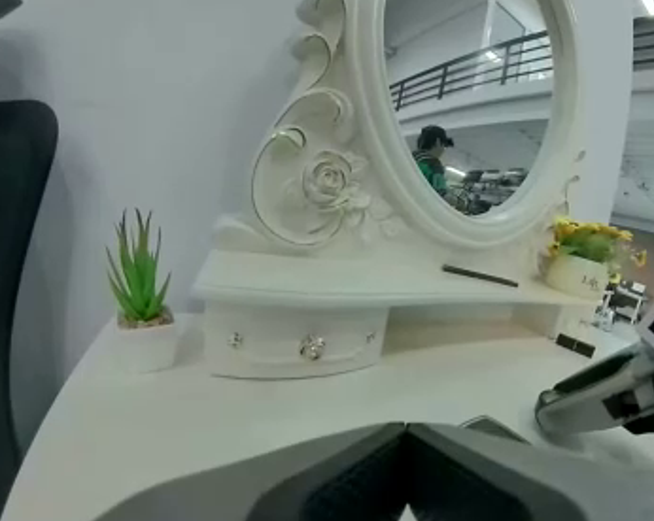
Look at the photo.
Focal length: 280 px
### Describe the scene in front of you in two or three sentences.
A white vanity table with a carved, oval-framed mirror stands against a pale wall, with potted plants and a few dark, slim items on it. The mirror reflects a person in a dark cap and an upper-level railing. Part of a dark chair shows at the left, and a grey mechanical device reaches in from the right.

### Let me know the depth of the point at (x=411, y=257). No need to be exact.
approx. 0.41 m

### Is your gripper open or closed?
Closed

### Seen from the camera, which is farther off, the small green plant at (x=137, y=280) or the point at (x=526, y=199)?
the point at (x=526, y=199)

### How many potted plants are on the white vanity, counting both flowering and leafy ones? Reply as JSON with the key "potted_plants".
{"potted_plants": 2}

